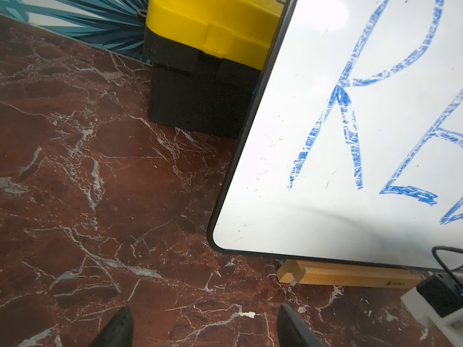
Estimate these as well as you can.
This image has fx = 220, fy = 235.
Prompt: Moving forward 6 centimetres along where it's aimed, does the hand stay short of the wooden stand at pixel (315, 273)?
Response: Yes

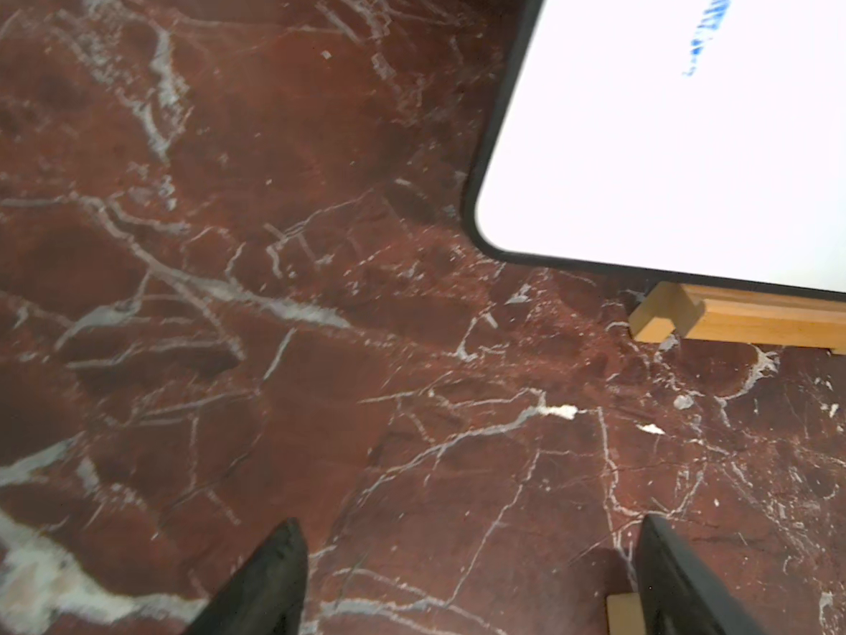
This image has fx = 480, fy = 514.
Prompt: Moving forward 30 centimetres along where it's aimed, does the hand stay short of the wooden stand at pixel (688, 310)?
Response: No

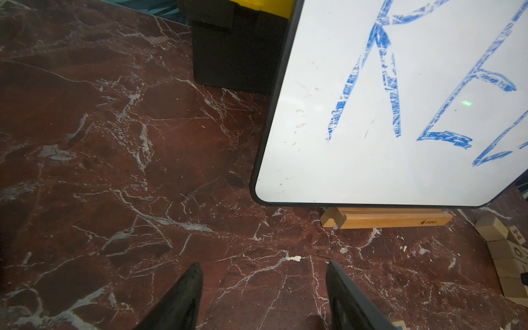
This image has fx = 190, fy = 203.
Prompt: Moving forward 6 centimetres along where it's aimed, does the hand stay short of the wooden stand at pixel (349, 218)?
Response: Yes

